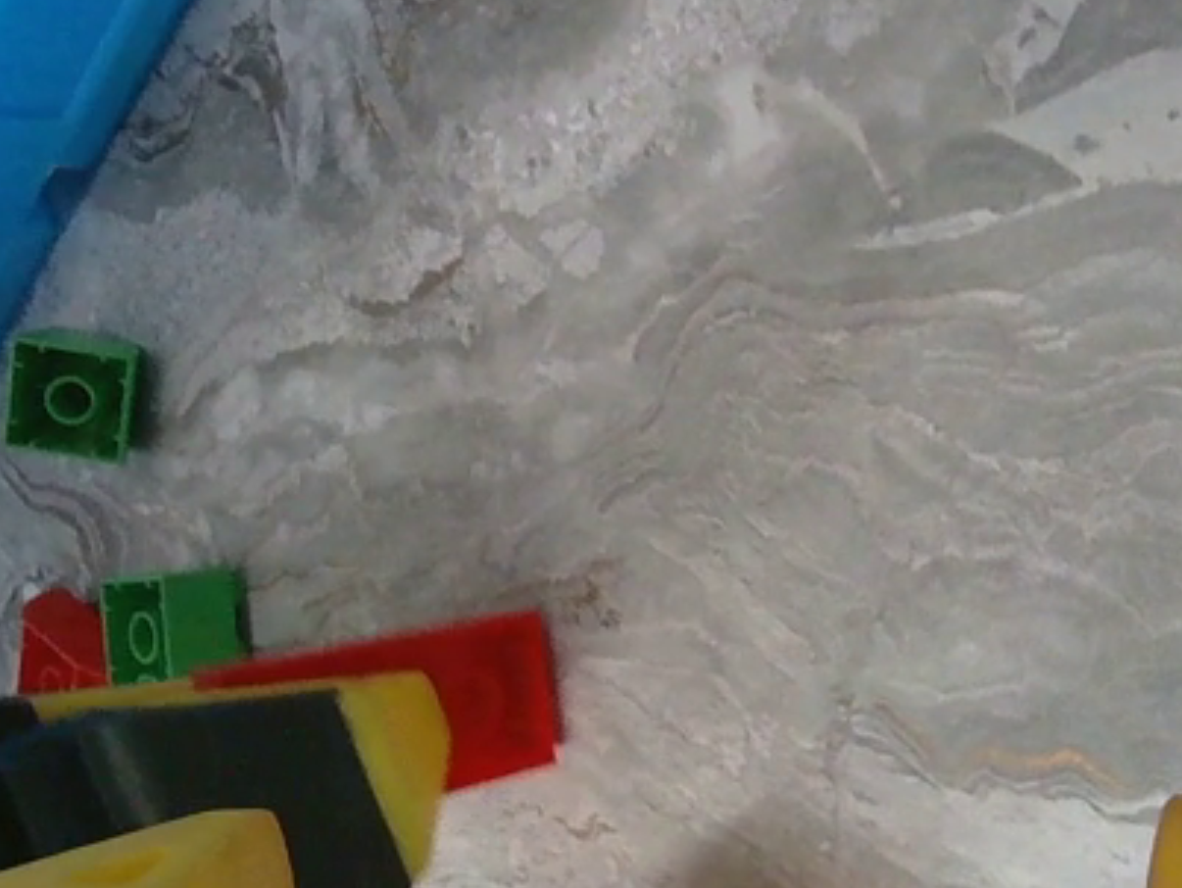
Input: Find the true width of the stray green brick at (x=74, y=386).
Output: Approx. 3.6 centimeters.
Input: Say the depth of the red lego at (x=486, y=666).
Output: Approx. 22.7 centimeters.
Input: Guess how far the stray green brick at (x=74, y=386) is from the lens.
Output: Approx. 32.2 centimeters.
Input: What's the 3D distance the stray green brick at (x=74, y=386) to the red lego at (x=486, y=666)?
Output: Approx. 17.5 centimeters.
